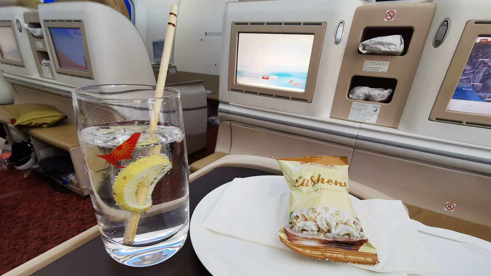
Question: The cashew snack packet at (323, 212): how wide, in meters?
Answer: 0.051 meters.

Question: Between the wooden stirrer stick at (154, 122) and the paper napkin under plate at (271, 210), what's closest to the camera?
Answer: The wooden stirrer stick.

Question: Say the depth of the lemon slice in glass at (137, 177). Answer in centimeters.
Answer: 14.4 centimeters.

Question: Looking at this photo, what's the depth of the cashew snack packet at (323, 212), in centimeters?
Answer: 17.8 centimeters.

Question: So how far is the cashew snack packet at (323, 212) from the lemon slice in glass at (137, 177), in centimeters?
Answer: 11.5 centimeters.

